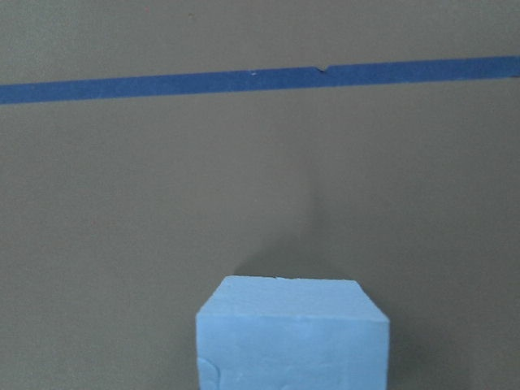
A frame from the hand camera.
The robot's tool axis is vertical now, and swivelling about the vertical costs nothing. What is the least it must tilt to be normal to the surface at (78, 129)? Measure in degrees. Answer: Approx. 0°
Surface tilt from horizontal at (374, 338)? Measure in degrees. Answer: Approx. 2°
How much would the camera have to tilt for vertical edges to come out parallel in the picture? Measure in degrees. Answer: Approx. 84°
